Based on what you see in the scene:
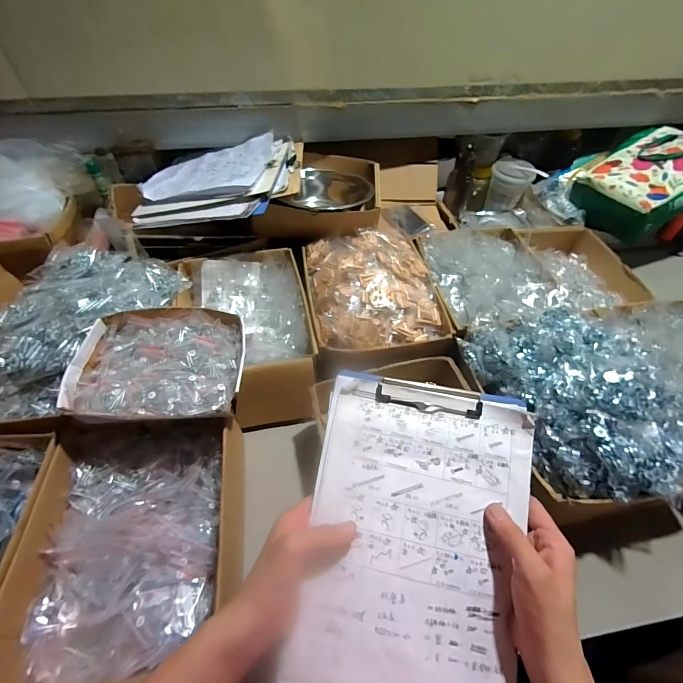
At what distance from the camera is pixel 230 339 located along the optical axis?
59.3 cm

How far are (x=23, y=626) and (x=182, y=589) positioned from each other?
17.6cm

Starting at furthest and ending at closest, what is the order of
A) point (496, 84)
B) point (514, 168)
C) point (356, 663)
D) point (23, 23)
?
point (514, 168) → point (496, 84) → point (23, 23) → point (356, 663)

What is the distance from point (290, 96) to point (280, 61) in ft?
0.242

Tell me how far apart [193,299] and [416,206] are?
24.62 inches

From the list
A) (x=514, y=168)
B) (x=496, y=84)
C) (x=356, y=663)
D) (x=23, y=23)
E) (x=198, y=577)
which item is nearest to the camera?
(x=356, y=663)

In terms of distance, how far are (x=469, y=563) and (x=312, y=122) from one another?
0.888 meters

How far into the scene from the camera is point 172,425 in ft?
1.861

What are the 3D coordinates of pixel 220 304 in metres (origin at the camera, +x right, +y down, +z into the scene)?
(-0.262, -0.081, 0.752)

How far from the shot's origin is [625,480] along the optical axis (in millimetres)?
454

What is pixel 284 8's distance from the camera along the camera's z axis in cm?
66.0

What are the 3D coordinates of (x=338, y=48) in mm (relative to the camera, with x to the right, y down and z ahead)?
(-6, -605, 717)

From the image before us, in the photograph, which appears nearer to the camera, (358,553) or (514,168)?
(358,553)

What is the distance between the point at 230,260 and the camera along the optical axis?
761 mm

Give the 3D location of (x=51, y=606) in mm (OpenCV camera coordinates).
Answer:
(-362, 331, 433)

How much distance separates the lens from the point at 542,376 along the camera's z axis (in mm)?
523

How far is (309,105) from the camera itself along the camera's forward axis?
0.773m

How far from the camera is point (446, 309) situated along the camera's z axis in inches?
27.02

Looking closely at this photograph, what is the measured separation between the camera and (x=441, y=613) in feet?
1.080

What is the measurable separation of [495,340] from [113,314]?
616mm

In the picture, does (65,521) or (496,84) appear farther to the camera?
(496,84)

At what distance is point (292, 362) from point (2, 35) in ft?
2.638
